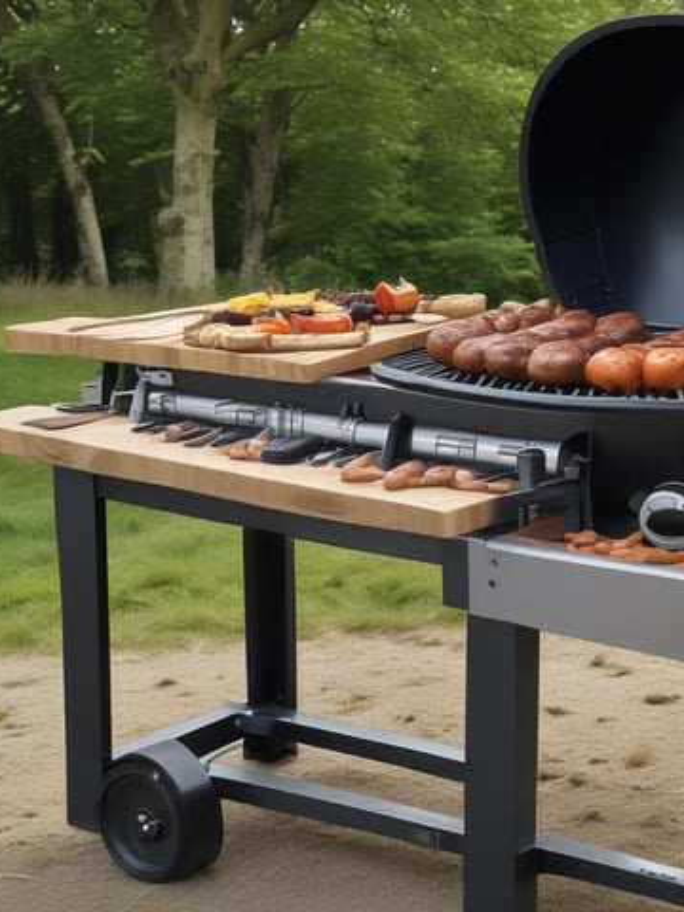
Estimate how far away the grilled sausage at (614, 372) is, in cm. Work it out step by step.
Edge pixels: (584, 369), (643, 369)
True size ≈ 9.5 cm
Apparent size = 643 - 584 = 59 px
Focal length ≈ 1600 px
Distance = focal length * true size / apparent size = 1600 * 9.5 / 59 = 257.6 cm
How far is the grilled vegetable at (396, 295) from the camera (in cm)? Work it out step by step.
Edge pixels: (373, 295), (420, 295)
True size ≈ 10.1 cm
Apparent size = 420 - 373 = 47 px
Distance = focal length * true size / apparent size = 1600 * 10.1 / 47 = 343.8 cm
